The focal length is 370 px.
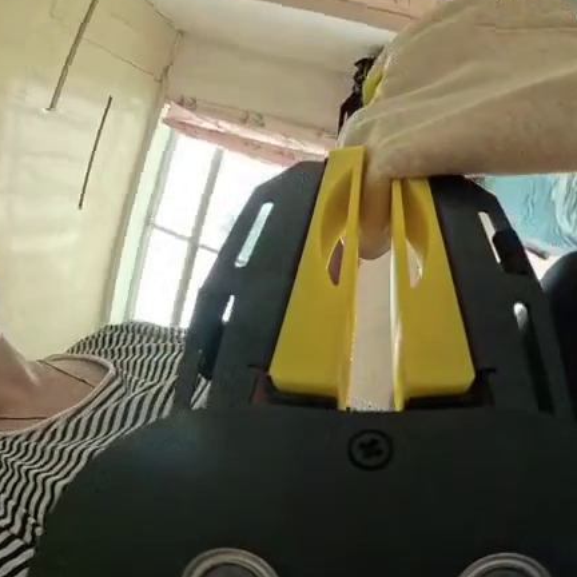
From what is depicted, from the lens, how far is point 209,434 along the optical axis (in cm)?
5.9

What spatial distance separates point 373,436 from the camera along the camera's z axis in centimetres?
5.5

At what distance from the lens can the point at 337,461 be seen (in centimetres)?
5.4

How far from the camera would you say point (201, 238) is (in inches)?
142.98

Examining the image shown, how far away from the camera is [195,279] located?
3.767m

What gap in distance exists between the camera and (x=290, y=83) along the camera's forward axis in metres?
2.754
